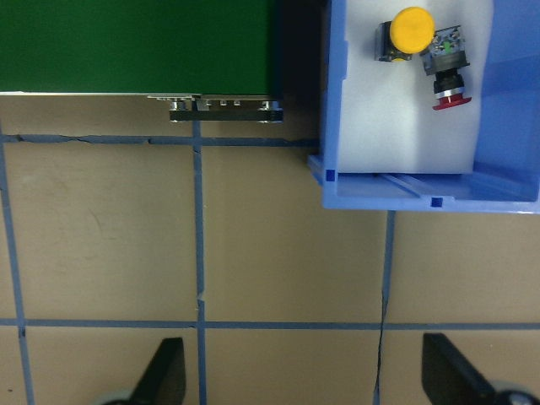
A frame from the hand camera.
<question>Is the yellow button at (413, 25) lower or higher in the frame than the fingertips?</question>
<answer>Higher.</answer>
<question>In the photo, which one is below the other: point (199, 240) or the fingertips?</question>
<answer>The fingertips.</answer>
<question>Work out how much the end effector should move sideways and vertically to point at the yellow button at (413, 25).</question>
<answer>Right by 0.111 meters, up by 0.191 meters.</answer>
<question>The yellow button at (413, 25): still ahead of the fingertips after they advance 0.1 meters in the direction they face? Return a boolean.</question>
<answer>True</answer>
